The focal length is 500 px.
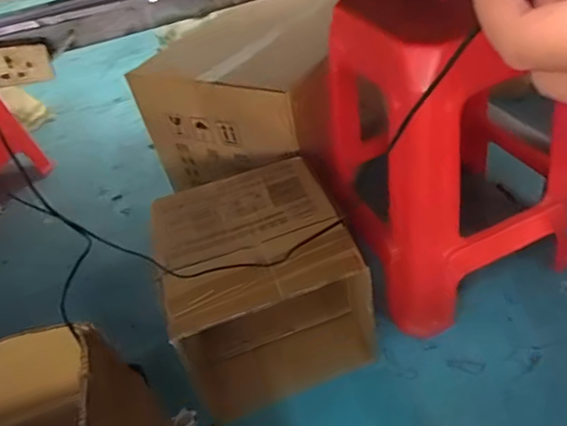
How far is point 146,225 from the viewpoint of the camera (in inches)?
48.33

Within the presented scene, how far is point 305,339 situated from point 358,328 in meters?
0.093

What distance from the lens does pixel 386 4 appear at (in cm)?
72.8

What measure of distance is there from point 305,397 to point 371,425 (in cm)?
11.2

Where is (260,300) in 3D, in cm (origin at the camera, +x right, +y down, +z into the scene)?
(-2.8, 11.4, 65.7)

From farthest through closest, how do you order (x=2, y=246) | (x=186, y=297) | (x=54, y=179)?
(x=54, y=179), (x=2, y=246), (x=186, y=297)

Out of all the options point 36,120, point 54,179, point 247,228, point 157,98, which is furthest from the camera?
point 36,120

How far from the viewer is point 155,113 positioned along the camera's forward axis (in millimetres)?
1051

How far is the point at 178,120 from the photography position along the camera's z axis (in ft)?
3.374

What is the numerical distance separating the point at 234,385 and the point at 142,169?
774 mm

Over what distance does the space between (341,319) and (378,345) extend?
8.4 cm

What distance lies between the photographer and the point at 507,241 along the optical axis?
29.59 inches

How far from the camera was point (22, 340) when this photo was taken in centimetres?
58.5

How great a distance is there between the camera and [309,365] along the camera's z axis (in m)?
0.822

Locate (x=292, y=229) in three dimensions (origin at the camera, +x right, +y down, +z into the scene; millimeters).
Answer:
(16, 26, 754)

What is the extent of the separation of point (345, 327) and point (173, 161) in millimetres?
547

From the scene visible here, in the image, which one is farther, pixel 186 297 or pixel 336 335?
pixel 336 335

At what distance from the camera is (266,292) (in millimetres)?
665

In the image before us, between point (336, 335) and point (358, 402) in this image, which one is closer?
point (358, 402)

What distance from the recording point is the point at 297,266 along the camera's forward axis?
2.255ft

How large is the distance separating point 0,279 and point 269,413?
2.413 ft

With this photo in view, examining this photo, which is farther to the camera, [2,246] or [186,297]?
[2,246]

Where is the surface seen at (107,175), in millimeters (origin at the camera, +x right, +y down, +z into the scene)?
(-452, -95, 1383)
